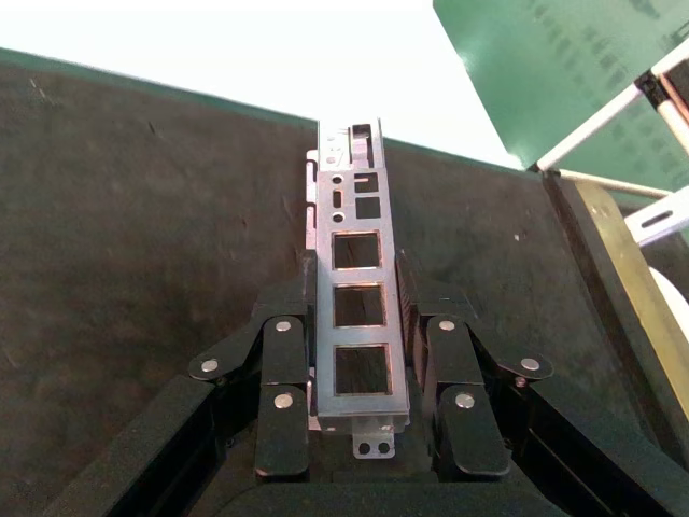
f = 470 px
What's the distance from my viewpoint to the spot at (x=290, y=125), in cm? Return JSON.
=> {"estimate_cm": 23.8}
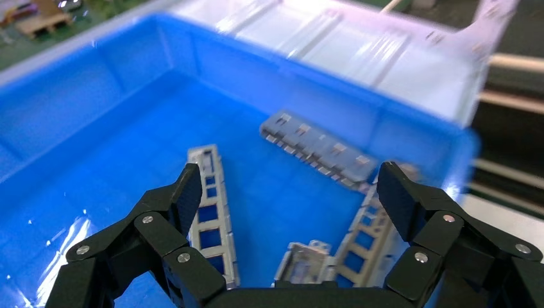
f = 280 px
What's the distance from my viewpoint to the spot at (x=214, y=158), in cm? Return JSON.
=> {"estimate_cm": 25.9}
